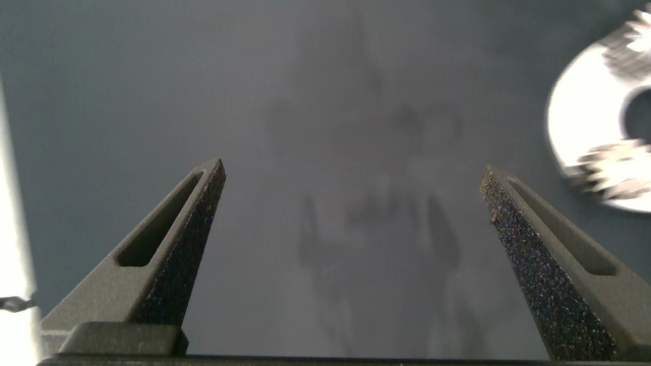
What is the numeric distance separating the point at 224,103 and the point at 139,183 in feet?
0.37

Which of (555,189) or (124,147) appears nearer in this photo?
(555,189)

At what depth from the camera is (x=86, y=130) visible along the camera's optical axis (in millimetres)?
322

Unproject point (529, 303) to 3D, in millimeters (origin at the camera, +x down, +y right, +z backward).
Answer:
(35, 60, -95)

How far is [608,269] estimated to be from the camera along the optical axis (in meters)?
0.08

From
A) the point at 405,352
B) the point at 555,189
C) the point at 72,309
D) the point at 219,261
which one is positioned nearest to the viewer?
the point at 72,309

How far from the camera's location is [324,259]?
28.6cm

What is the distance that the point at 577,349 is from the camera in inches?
2.94

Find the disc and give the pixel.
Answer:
(585, 112)

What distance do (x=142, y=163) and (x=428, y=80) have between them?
0.885ft

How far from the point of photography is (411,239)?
27.5 centimetres

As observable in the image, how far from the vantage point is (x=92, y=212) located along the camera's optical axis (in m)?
0.32

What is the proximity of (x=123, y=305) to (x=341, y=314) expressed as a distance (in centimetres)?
24.2

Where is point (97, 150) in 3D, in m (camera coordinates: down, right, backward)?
(-0.031, -0.223, -0.320)

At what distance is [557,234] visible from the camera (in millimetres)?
92

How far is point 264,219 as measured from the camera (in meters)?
0.29

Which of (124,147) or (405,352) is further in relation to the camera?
(124,147)

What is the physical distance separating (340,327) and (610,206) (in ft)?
0.77
